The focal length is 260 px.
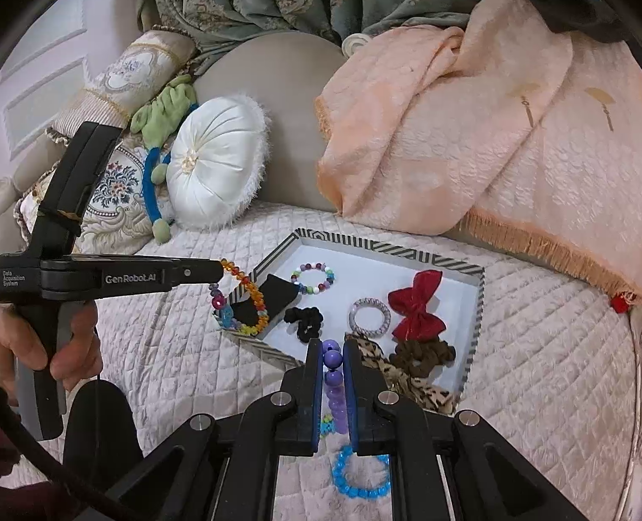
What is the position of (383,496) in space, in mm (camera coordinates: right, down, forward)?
(55, 210, 157)

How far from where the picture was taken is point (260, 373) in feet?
0.96

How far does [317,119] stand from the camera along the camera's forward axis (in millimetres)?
524

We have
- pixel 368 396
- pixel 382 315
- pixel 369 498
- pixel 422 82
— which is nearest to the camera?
pixel 368 396

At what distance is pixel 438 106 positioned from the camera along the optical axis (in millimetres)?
357

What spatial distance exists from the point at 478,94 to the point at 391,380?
453 mm

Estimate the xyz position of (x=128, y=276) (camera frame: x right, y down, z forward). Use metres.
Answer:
(-0.100, 0.006, 0.109)

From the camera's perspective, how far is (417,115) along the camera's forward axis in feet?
1.25

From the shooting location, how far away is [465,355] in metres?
0.25

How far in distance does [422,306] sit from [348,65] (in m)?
0.48

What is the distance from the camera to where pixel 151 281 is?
0.12 m

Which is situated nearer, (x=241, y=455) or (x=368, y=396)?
(x=241, y=455)

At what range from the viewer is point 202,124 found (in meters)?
0.56

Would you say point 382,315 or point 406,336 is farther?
point 382,315

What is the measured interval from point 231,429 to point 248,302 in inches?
10.98

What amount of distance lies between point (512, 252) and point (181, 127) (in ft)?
2.86

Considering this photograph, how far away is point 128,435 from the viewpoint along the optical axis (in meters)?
0.22

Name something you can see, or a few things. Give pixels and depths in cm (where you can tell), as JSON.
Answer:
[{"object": "multicolour bead bracelet", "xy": [313, 278]}, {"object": "rainbow crystal bracelet", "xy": [244, 303]}, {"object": "black scrunchie", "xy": [304, 322], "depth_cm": 32.4}, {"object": "purple bead bracelet", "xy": [334, 379]}, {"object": "grey hair tie", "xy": [369, 315]}, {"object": "striped-rim tray", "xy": [477, 315], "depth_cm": 27.6}]
